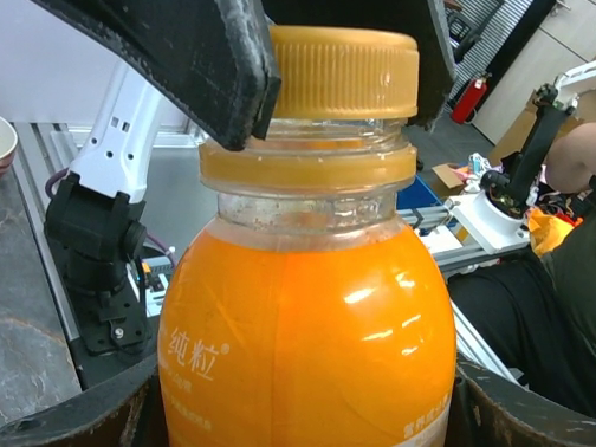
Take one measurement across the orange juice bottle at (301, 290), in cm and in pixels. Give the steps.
Actual size ≈ 5.4 cm
Edges: (169, 290), (445, 290)
Size in pixels = 445 - 169 = 276 px
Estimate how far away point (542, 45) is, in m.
3.486
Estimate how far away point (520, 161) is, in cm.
91.1
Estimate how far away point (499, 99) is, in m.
3.778
